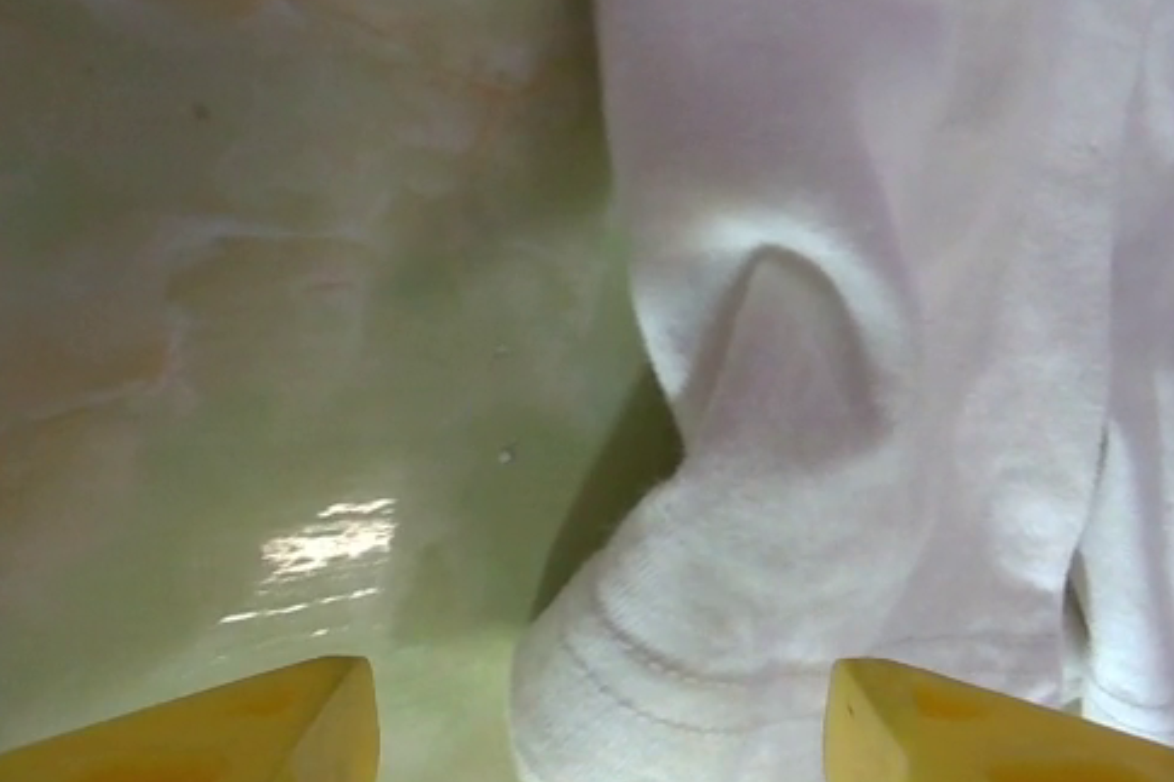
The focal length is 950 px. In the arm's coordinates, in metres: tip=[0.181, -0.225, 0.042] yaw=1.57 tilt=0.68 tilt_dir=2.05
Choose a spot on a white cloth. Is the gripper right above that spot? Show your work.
White cloth: at (983, 52)
Spot straight below the gripper: (462, 543)
Gap right in the picture ≈ 0.085 m
Gap up in the picture ≈ 0.063 m
Picture right, in the arm's axes = (cos(yaw), sin(yaw)) = (cos(1.57), sin(1.57)) = (0.001, 1.000)
Picture up, in the arm's axes = (-sin(yaw), cos(yaw)) = (-1.000, 0.001)
Move = gap right · picture right + gap up · picture up = 0.085 · (0.001, 1.000) + 0.063 · (-1.000, 0.001) = (-0.063, 0.085) m
New position = tip + move = (0.181, -0.225) + (-0.063, 0.085) = (0.118, -0.140) m
Length of the move = √((-0.063)² + 0.085²) = 0.106 m
Lined up (within 0.02 m)? 0.106 ≥ 0.02, so no
